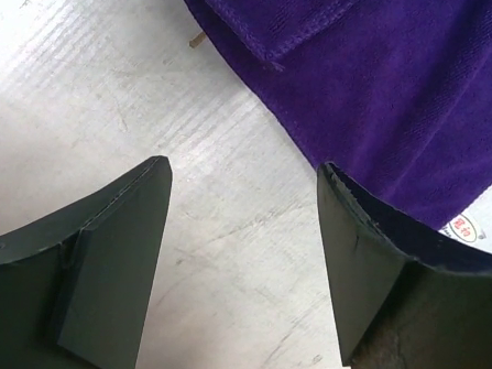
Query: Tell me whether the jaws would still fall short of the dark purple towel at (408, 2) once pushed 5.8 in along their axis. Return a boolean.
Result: False
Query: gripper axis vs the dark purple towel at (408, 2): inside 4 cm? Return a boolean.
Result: False
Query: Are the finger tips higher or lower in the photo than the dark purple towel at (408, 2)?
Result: Lower
